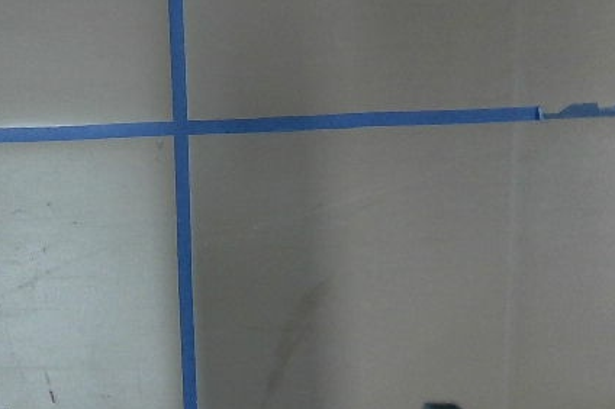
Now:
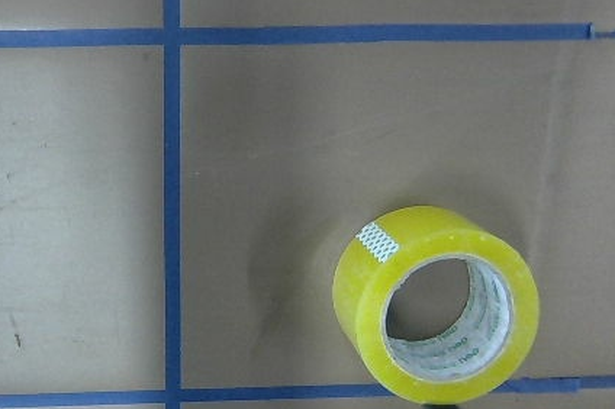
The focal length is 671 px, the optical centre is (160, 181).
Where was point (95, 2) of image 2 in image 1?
[116, 102]
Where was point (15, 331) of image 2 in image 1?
[49, 388]
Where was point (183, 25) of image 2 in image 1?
[190, 118]
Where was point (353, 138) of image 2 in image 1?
[340, 210]
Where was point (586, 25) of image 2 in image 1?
[535, 108]
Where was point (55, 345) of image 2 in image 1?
[85, 401]
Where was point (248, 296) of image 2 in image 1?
[256, 352]
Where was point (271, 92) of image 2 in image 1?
[268, 172]
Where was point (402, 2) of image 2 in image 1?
[375, 94]
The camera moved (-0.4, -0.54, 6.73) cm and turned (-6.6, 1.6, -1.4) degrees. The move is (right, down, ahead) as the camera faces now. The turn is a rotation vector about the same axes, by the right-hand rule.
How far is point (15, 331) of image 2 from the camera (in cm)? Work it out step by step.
Match in image 1: (49, 388)
Lens distortion: small
Corrected for the turn = (49, 388) rotated by (6.6, -1.6, 1.4) degrees = (29, 304)
Parallax in y = 304 - 331 = -27 px
Pixels from centre = 304 - 181 = 123 px
Depth = (focal length · move down - pixels from centre · move ahead) / parallax = (671 · (-0.54) - 123 · 6.73) / (-27) = (-362.34 - 827.79) / (-27) = -1190.13 / (-27) = 44.1 cm
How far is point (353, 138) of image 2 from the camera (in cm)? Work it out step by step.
Match in image 1: (340, 210)
Lens distortion: small
Corrected for the turn = (340, 210) rotated by (6.6, -1.6, 1.4) degrees = (320, 137)
Parallax in x = 320 - 353 = -33 px
Pixels from centre = 320 - 160 = 160 px
Depth = (focal length · move right - pixels from centre · move ahead) / parallax = (671 · (-0.4) - 160 · 6.73) / (-33) = (-268.4 - 1076.8) / (-33) = -1345.2 / (-33) = 40.8 cm
